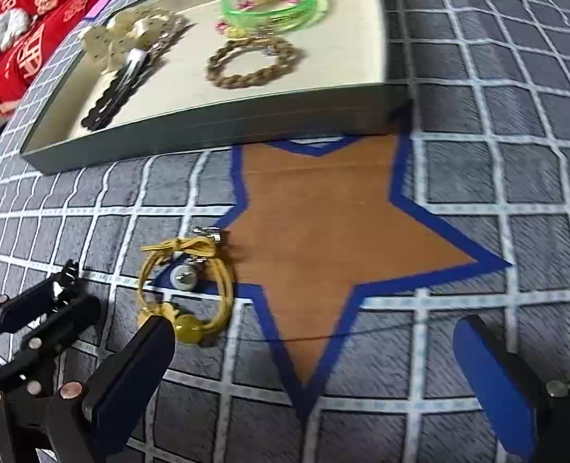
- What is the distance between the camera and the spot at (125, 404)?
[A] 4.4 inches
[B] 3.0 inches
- [B] 3.0 inches
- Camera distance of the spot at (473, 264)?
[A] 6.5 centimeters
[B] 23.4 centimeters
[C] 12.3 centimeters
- [C] 12.3 centimeters
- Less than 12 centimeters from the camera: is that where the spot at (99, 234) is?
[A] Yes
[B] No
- [B] No
